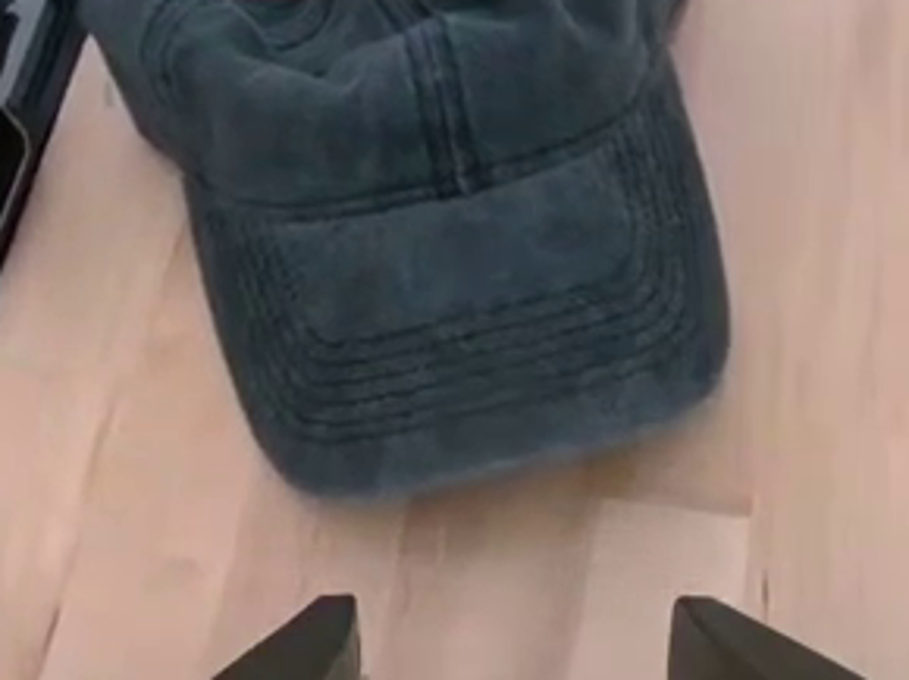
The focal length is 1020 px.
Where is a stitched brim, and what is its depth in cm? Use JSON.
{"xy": [474, 333], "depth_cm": 25.3}
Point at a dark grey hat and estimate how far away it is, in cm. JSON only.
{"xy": [412, 114], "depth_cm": 25.5}
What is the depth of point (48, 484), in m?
0.300
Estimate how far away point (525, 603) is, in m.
0.271
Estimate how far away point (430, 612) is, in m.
0.273
